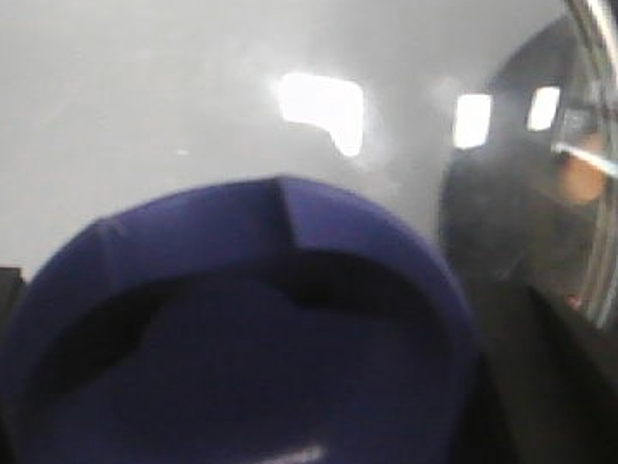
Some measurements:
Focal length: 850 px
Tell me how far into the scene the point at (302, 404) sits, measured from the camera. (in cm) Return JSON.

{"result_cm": 9.9}

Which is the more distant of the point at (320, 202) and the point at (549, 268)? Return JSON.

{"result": "point at (549, 268)"}

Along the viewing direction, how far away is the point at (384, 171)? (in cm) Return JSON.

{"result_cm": 29.6}

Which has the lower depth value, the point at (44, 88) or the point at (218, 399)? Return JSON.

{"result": "point at (218, 399)"}

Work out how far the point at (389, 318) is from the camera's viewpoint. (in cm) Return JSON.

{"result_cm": 9.6}

